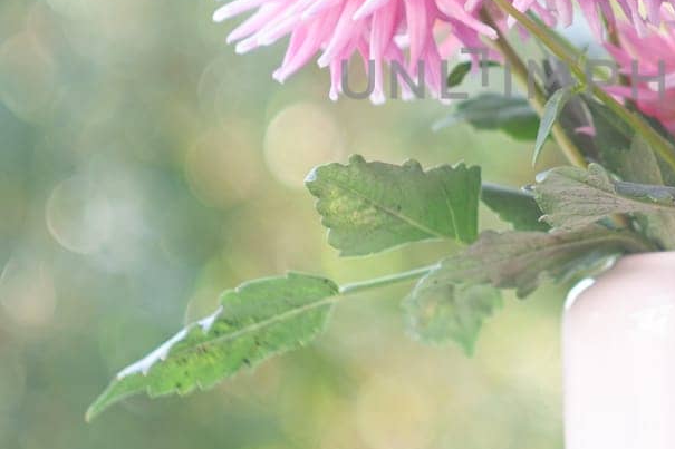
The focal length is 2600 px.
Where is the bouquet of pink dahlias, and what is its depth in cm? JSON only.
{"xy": [608, 10], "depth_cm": 83.7}
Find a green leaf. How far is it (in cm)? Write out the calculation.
Position in the image: (229, 338)
Endpoints: (88, 409), (335, 284)
Size in pixels = sqrt((335 - 88)**2 + (409 - 284)**2) = 277 px
Actual size ~ 9.2 cm
Depth = focal length * actual size / size in pixels = 2600 * 9.2 / 277 = 86.4 cm
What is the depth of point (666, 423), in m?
0.843
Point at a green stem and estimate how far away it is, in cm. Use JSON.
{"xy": [570, 65], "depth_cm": 82.9}
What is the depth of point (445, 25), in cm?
83.8
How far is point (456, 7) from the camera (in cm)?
82.1
